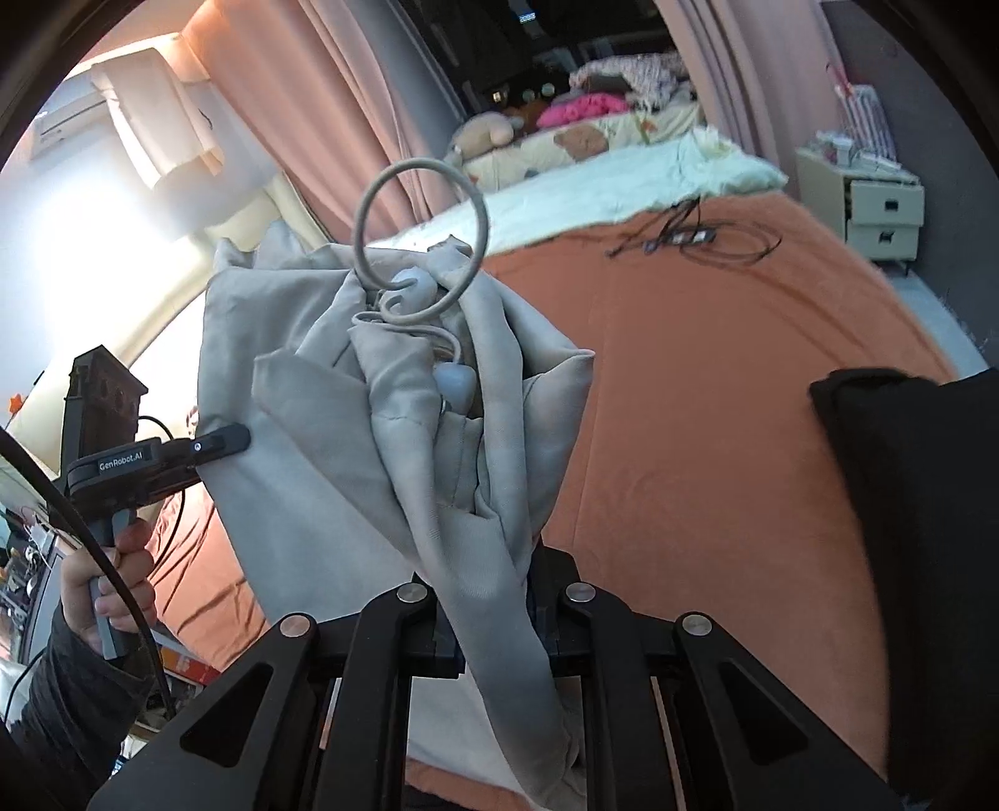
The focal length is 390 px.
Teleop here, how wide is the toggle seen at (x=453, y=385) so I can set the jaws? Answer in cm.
approximately 1.1 cm
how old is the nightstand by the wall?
Can't tell from a photo.
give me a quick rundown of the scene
It's a bedroom with a large bed under an orange-brown cover, with a pale green blanket and plush toys toward the far end. A light grey garment is held up in front of the camera, and a person's hand holds another black gripper device on the left. There are pink curtains by a dark window, a small drawer unit by the wall, and some black cables lying on the bed.
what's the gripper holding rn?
A light grey piece of clothing.
